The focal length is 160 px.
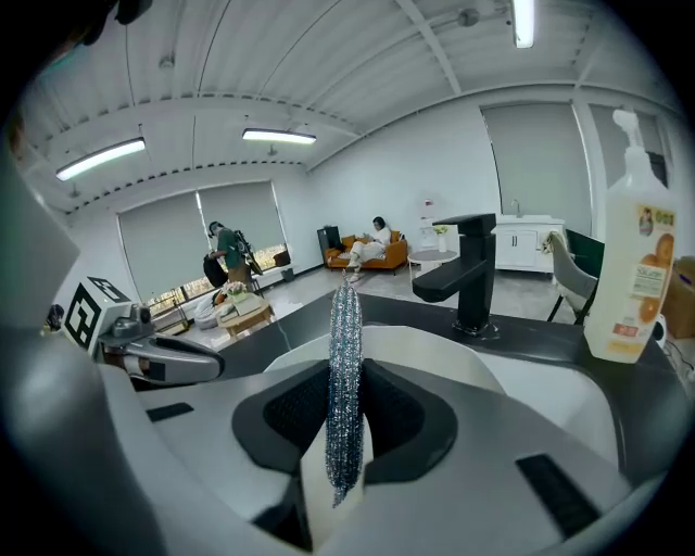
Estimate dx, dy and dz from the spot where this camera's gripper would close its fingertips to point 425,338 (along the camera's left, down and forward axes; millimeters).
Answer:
(-128, 43, 132)

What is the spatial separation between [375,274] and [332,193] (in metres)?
2.09

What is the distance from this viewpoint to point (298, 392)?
0.215ft

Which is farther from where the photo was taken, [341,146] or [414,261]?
[341,146]

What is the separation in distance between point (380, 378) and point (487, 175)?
2834 mm

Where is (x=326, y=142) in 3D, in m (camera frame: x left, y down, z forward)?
(0.463, -2.749, 2.774)

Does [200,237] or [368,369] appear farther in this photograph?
[200,237]

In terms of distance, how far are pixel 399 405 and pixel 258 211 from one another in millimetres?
4037

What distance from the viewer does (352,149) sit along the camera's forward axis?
109.43 inches

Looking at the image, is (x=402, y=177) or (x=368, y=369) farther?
(x=402, y=177)

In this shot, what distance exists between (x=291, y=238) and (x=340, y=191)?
1546 millimetres

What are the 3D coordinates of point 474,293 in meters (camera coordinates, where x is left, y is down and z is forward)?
(-0.173, 0.022, 0.196)

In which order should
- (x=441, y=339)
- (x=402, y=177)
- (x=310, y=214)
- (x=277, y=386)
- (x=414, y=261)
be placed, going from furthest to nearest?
(x=310, y=214)
(x=402, y=177)
(x=414, y=261)
(x=441, y=339)
(x=277, y=386)

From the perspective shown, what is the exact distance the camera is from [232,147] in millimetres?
2029

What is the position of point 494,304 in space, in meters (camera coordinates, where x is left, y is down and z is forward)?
(-1.438, 0.265, 1.301)

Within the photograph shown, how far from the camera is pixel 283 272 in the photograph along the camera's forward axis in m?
3.59

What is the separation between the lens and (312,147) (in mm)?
2843

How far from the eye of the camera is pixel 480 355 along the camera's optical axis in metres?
0.18

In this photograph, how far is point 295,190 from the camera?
3.58m

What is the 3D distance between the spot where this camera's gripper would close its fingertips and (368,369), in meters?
0.03

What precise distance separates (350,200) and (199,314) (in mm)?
3614

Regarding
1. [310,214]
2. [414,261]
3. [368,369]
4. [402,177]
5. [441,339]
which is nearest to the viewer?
[368,369]

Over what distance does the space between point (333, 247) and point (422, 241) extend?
6.609 ft

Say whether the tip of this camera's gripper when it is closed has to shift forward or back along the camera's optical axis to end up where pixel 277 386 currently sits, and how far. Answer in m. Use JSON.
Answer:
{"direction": "back", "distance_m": 0.044}

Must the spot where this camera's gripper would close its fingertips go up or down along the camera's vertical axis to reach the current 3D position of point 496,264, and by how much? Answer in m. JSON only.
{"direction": "up", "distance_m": 0.220}

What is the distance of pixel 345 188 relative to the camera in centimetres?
320.5

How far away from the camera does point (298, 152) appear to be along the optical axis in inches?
116.15
